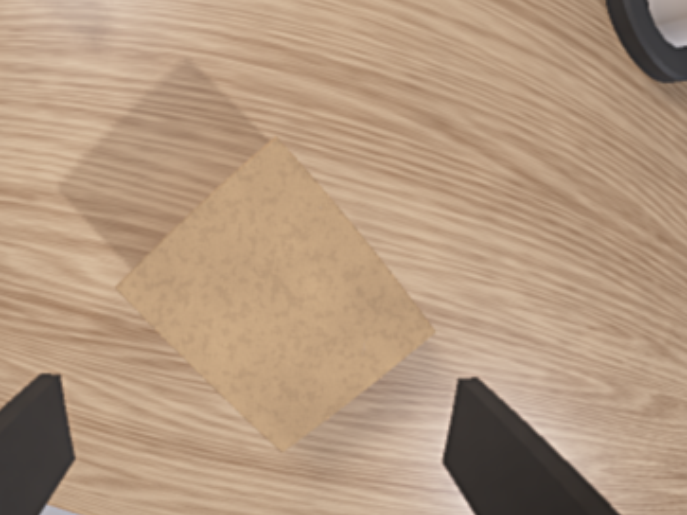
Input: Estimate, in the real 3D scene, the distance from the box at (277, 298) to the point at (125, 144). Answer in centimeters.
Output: 11.0 cm
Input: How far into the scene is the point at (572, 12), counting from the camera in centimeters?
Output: The point at (572, 12) sits about 22.9 cm away.
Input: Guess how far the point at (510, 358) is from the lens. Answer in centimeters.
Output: About 25.5 cm.
